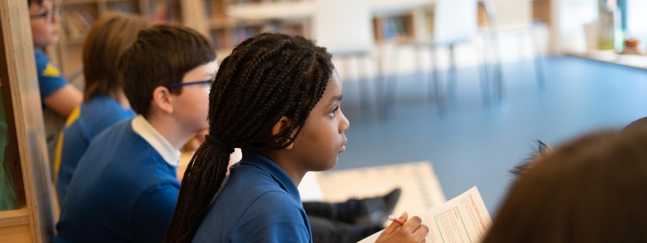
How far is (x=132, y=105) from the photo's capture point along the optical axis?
166 centimetres

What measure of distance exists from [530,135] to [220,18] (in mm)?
4297

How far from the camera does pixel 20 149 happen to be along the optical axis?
1.24 meters

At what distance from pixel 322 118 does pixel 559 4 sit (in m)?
7.18

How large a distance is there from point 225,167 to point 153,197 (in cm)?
34

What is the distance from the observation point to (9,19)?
1.20m

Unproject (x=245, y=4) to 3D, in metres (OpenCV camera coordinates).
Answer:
(-0.86, -1.30, 7.17)

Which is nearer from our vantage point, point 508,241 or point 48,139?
point 508,241

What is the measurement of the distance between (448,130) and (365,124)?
71 cm

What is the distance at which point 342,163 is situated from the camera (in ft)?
12.7

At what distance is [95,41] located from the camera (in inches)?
84.8

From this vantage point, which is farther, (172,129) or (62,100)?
(62,100)

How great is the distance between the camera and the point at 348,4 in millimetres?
4863

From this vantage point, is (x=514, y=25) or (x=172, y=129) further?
(x=514, y=25)

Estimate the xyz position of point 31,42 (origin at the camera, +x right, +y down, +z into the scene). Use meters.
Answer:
(-0.69, -0.19, 1.54)

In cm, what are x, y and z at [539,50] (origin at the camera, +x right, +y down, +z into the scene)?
(244, -80, 730)

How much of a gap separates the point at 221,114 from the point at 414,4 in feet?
14.8

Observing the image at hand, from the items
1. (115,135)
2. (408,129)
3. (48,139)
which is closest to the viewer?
(115,135)

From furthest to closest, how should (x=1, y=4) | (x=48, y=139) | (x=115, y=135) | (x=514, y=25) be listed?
1. (x=514, y=25)
2. (x=48, y=139)
3. (x=115, y=135)
4. (x=1, y=4)

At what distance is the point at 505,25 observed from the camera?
5.75 metres

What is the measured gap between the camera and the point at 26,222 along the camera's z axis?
126 centimetres

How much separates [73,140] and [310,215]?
79 cm

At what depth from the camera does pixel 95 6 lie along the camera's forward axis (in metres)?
6.49
